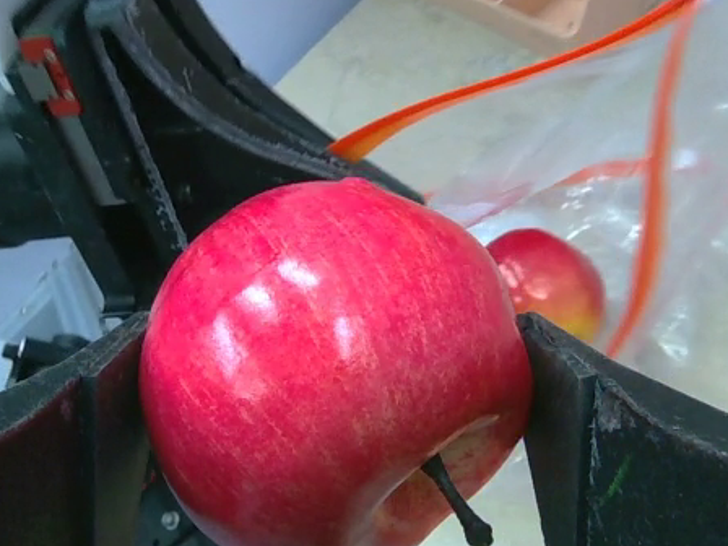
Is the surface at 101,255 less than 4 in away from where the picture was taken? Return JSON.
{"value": false}
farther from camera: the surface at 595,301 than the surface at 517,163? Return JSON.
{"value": false}
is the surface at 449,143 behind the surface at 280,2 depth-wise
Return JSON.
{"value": false}
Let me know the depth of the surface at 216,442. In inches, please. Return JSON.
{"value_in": 3.7}
